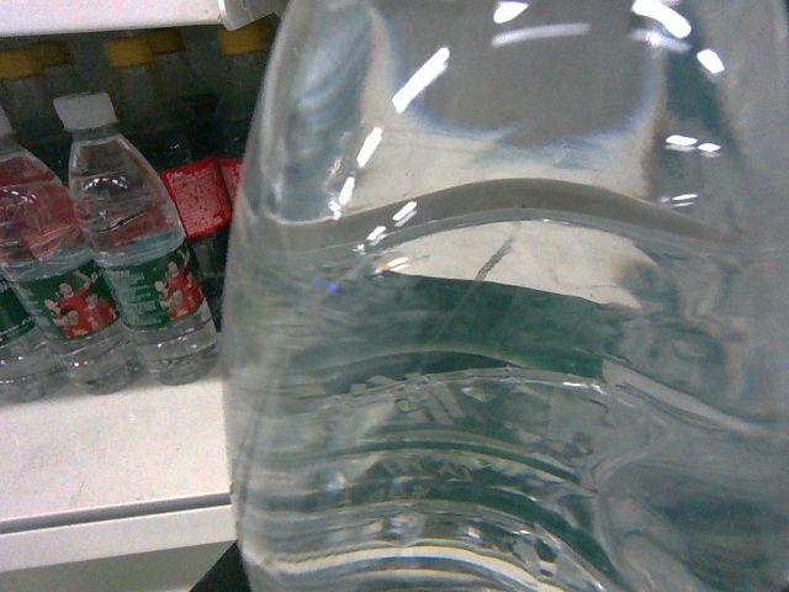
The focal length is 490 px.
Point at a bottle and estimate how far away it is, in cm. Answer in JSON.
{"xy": [127, 215], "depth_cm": 33.5}
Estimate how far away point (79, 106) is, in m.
0.33
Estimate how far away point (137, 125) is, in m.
0.38
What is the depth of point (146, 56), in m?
0.37
